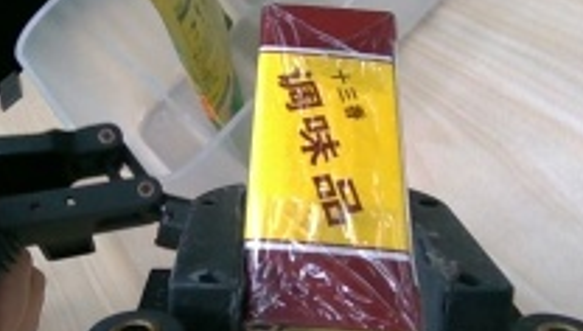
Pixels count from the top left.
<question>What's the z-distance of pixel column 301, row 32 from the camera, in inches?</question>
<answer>3.9</answer>
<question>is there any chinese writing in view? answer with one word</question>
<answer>yes</answer>
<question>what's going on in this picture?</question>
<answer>a black gripper is holding a dark red and yellow box with chinese writing on it, with a clear plastic bin behind it on a light wood-look surface.</answer>
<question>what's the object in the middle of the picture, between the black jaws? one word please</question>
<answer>box</answer>
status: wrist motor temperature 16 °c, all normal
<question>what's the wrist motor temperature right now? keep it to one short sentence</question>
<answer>the wrist motor is at 16 °c.</answer>
